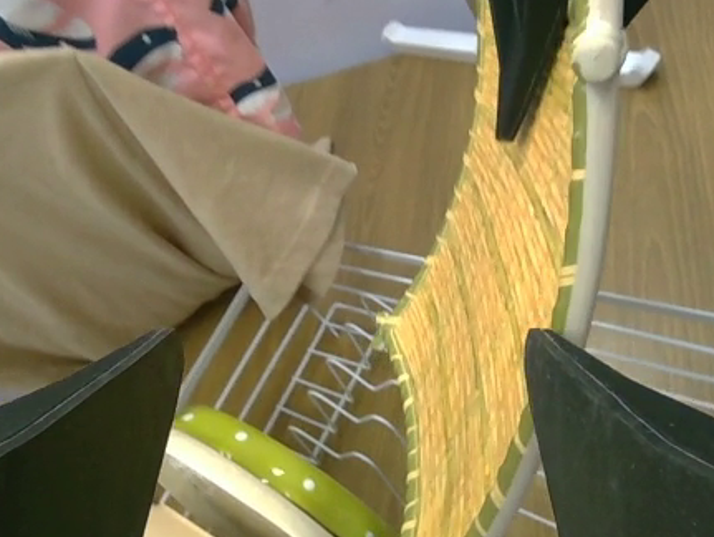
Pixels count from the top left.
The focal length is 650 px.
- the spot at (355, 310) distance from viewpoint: 25 in
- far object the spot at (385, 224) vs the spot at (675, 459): the spot at (385, 224)
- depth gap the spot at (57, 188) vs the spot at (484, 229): 7 in
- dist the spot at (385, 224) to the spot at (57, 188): 13 in
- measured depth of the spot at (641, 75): 24 in
